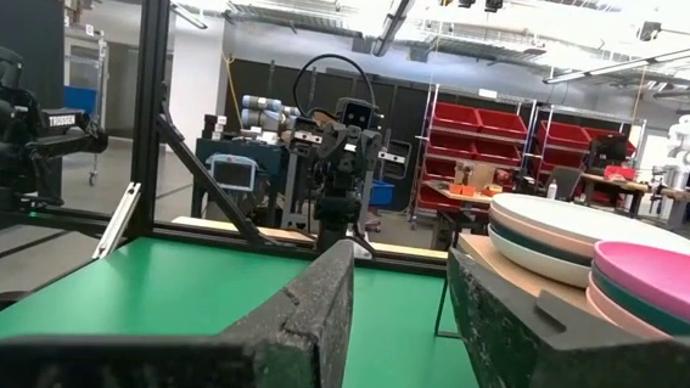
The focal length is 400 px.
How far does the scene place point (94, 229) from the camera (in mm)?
738

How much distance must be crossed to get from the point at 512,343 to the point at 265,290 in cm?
55.7

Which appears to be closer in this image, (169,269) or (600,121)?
(169,269)

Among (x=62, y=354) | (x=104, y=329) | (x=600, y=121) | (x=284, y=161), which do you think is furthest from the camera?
(x=600, y=121)

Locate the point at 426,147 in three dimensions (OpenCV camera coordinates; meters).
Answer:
(0.842, -0.478, 4.035)

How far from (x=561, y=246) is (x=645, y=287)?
132 mm

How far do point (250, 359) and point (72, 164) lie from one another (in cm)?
509.3

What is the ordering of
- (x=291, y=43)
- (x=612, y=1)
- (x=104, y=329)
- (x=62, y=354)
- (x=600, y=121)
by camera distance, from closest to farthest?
(x=62, y=354)
(x=104, y=329)
(x=612, y=1)
(x=600, y=121)
(x=291, y=43)

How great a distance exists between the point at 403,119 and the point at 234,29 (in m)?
2.608

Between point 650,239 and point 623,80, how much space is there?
5567 millimetres

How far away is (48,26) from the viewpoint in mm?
2719

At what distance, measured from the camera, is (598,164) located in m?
3.768

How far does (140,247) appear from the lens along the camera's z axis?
0.685 metres

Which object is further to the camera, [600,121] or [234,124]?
[600,121]

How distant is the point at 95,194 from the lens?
375.3 centimetres

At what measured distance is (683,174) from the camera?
9.040 ft

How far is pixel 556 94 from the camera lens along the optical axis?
4.772 meters

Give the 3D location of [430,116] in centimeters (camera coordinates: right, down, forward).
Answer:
(90.1, -82.3, 412.1)

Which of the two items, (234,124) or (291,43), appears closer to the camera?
(234,124)

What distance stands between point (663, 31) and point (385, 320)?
5.012 metres

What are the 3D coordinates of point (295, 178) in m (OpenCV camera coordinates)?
(-0.344, -0.111, 2.755)

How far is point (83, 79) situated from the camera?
3971 mm

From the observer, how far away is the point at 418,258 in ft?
2.595
